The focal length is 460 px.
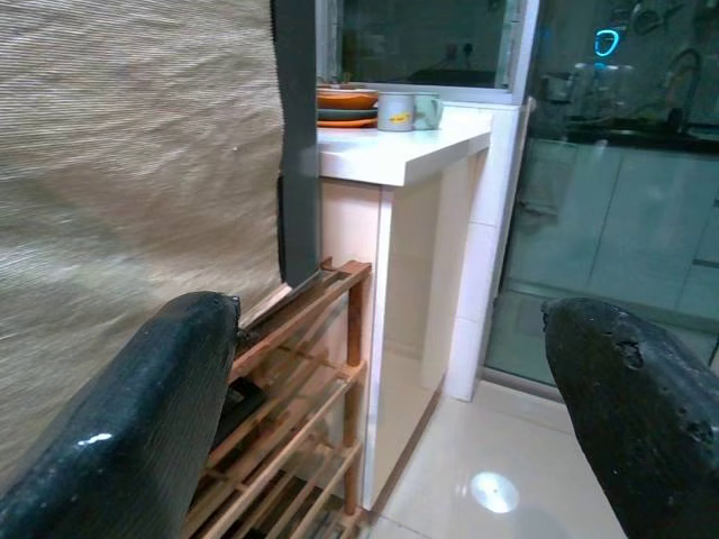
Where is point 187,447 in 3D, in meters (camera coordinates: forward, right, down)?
(0.072, -0.027, 0.029)

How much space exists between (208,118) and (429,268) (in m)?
0.62

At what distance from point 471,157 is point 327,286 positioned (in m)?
0.54

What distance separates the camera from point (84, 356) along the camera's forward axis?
0.30m

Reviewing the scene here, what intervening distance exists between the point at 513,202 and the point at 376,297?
0.67m

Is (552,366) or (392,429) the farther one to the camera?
(392,429)

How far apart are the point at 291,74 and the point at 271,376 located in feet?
1.49

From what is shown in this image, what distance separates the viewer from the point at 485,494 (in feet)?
3.38

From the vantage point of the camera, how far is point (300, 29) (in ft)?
1.52

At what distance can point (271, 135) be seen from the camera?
437 mm

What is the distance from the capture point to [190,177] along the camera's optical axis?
357 mm

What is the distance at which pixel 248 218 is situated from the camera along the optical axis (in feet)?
1.43

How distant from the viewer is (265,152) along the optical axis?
436mm

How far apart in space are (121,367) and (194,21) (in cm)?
34.5

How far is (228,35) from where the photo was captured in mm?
368

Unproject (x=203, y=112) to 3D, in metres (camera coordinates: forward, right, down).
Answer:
(0.356, -0.121, -0.119)

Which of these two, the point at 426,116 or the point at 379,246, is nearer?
the point at 379,246

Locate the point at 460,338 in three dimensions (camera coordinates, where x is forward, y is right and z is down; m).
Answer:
(1.232, 0.278, 0.202)

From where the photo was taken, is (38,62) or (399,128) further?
(399,128)

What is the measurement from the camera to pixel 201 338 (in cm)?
7.7

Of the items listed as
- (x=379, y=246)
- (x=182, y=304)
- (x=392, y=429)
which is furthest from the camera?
(x=392, y=429)

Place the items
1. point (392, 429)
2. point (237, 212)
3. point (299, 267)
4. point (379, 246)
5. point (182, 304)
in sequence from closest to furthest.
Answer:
point (182, 304) → point (237, 212) → point (299, 267) → point (379, 246) → point (392, 429)

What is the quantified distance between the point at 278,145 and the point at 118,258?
0.650 ft
